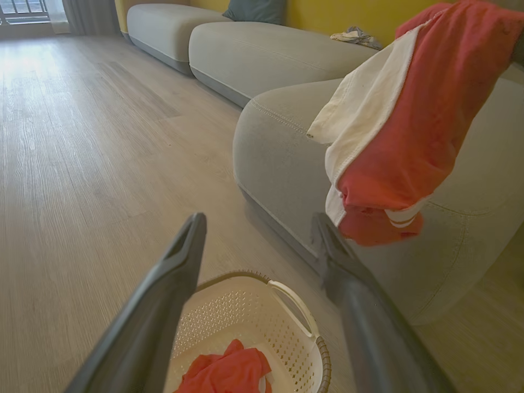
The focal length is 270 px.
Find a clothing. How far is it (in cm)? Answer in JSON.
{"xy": [392, 121], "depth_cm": 20.9}
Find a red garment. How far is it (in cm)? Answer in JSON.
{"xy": [227, 373], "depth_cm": 42.0}
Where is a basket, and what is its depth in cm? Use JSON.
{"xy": [237, 309], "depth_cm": 50.2}
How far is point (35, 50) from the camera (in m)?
2.097
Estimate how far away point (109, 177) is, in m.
0.890
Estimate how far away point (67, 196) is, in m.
0.800
